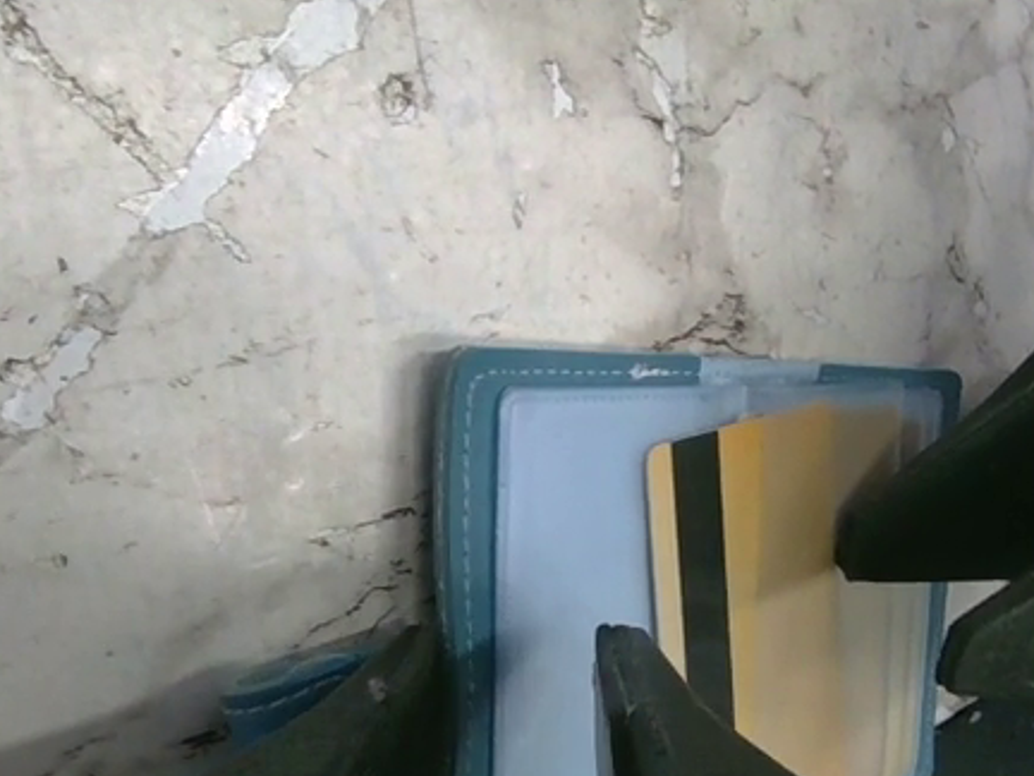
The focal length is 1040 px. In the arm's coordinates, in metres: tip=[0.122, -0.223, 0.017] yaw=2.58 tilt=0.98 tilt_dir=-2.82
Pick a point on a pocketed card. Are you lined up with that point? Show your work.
Pocketed card: at (788, 645)
Spot straight below the gripper: (489, 635)
Error right in the picture ≈ 0.076 m
Error up in the picture ≈ -0.017 m
Picture right, in the arm's axes = (cos(yaw), sin(yaw)) = (cos(2.58), sin(2.58)) = (-0.846, 0.533)
Picture up, in the arm's axes = (-sin(yaw), cos(yaw)) = (-0.533, -0.846)
Move = error right * picture right + error up * picture up = 0.076 * (-0.846, 0.533) + (-0.017) * (-0.533, -0.846) = (-0.055, 0.055) m
Target = tip + move = (0.122, -0.223) + (-0.055, 0.055) = (0.067, -0.168) m
Distance to move = sqrt((-0.055)^2 + 0.055^2) = 0.078 m
Lined up (within 0.02 m)? 0.078 >= 0.02, so no
